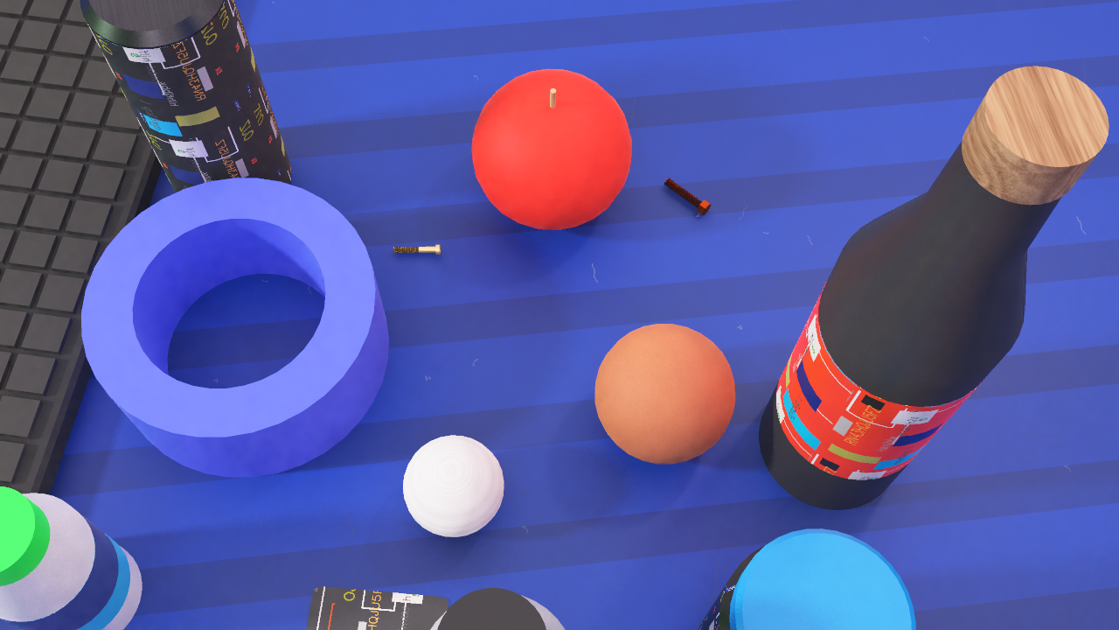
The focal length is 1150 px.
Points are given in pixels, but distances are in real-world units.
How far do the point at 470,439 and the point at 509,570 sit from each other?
2.20 inches

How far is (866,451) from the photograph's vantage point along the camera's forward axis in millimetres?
411

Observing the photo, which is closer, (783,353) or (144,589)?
(144,589)

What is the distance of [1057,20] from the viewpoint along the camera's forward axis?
1.938 feet

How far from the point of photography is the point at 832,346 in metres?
0.37

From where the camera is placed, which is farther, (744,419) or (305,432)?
(744,419)

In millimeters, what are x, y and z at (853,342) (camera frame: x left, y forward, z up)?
(-92, 359, -9)

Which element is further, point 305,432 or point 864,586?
point 305,432

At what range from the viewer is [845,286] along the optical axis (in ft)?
1.17

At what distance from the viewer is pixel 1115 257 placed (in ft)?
1.74

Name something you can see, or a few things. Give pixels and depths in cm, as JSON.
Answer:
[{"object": "bottle", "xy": [927, 297], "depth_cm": 33.1}]

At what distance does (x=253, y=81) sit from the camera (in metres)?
0.46

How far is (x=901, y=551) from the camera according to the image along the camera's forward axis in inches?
18.36

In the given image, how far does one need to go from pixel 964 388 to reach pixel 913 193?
0.20 metres

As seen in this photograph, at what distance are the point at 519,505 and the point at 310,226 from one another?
14.4 cm

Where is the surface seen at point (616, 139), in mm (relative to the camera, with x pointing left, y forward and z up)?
(-24, 489, 75)

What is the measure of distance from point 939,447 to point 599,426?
144 millimetres

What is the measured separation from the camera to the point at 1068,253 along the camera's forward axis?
0.53m
